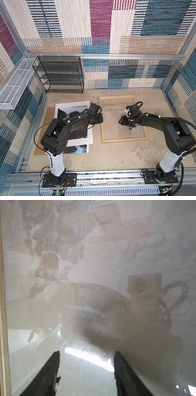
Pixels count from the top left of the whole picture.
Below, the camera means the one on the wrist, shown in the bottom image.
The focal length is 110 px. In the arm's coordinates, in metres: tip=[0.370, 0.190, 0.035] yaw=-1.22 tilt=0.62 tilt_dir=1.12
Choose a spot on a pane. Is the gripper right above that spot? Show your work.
Pane: at (101, 259)
Where the gripper would land: (93, 349)
Error right in the image ≈ 0.009 m
Error up in the image ≈ 0.082 m
Image right, in the arm's axes = (cos(yaw), sin(yaw)) = (cos(-1.22), sin(-1.22)) = (0.344, -0.939)
Image up, in the arm's axes = (-sin(yaw), cos(yaw)) = (0.939, 0.344)
Move = error right * image right + error up * image up = 0.009 * (0.344, -0.939) + 0.082 * (0.939, 0.344) = (0.080, 0.020) m
New position = tip + move = (0.370, 0.190) + (0.080, 0.020) = (0.450, 0.210) m
Distance to move = sqrt(0.080^2 + 0.020^2) = 0.082 m
Lined up (within 0.02 m)? 0.082 >= 0.02, so no
